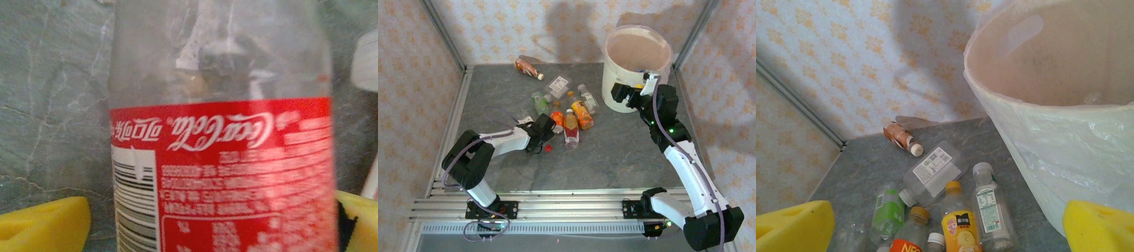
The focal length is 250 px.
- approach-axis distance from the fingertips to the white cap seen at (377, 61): 19 mm.
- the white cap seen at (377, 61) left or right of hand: Right.
